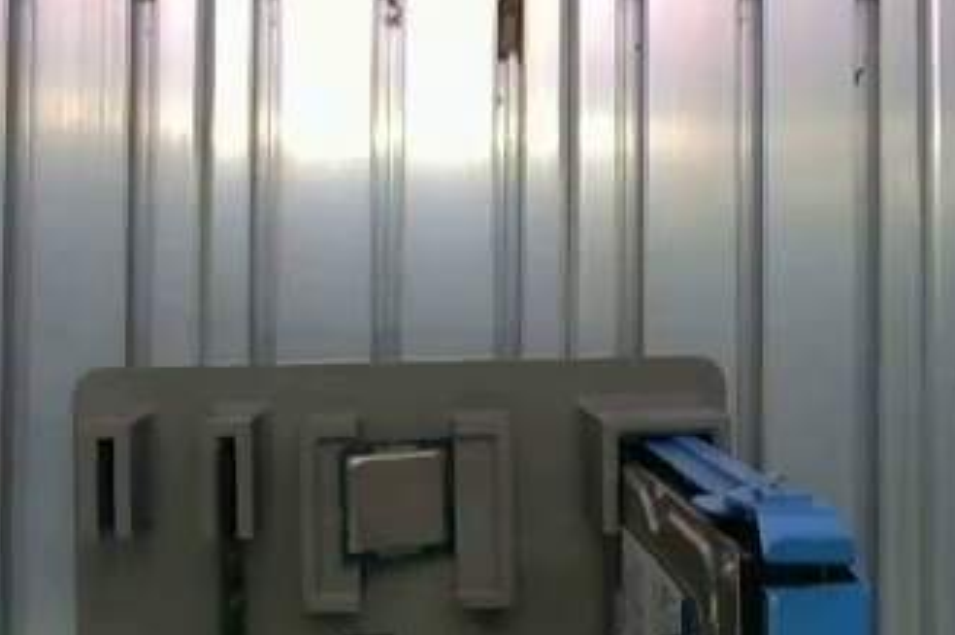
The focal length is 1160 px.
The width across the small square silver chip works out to 3 centimeters.
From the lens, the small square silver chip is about 36 centimeters away.
